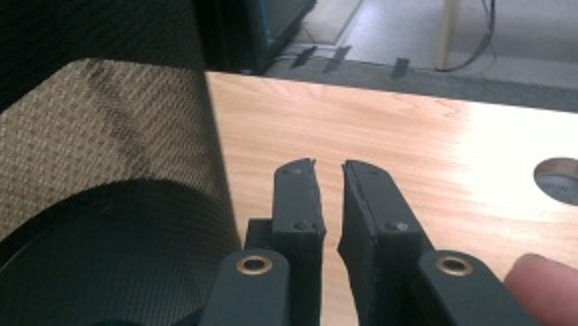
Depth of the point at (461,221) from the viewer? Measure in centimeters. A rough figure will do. 30 centimeters.
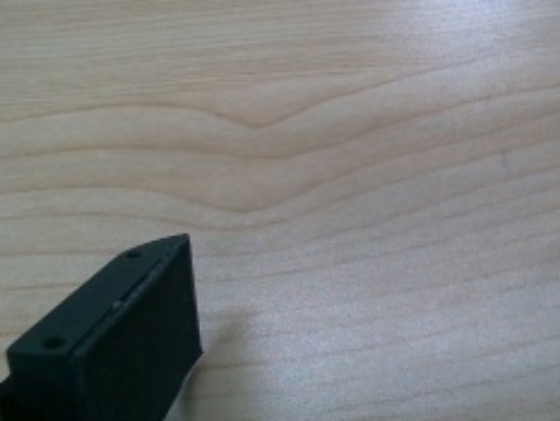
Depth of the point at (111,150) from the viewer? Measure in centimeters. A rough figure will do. 14 centimeters.
